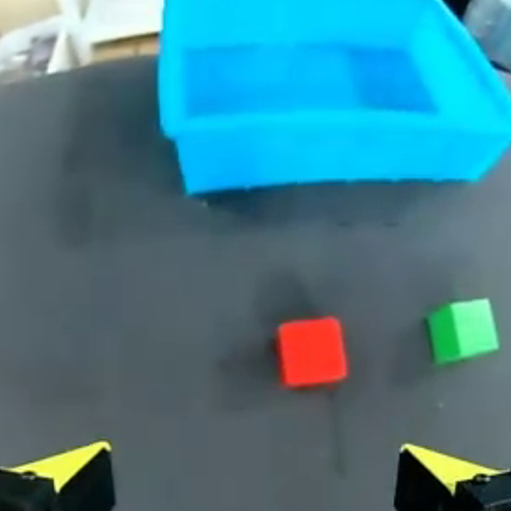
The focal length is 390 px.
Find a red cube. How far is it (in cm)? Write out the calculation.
Position in the image: (309, 344)
Edge pixels: (308, 321), (316, 384)
Size in the image = √((316 - 308)² + (384 - 321)²) = 64 px
Physical size ≈ 3.1 cm
Depth = focal length · physical size / size in the image = 390 · 3.1 / 64 = 18.9 cm
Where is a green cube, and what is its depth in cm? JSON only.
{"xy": [463, 333], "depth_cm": 19.8}
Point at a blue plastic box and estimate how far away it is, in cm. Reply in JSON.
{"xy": [298, 78], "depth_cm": 27.5}
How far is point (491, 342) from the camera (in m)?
0.197
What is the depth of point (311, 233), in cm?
24.0
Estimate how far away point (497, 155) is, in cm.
22.1
